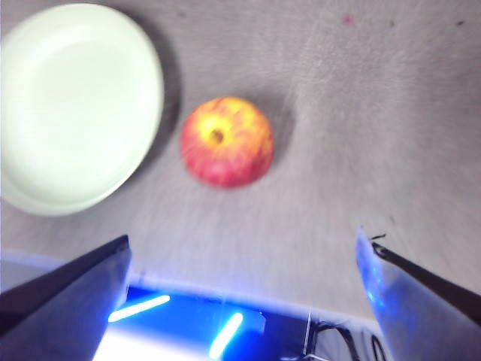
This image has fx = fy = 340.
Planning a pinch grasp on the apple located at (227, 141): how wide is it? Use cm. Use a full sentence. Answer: The true width of the apple located at (227, 141) is 7.2 centimetres.
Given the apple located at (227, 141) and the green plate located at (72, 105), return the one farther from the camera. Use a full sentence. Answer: Looking at the apple located at (227, 141) and the green plate located at (72, 105), the one further back is the green plate.
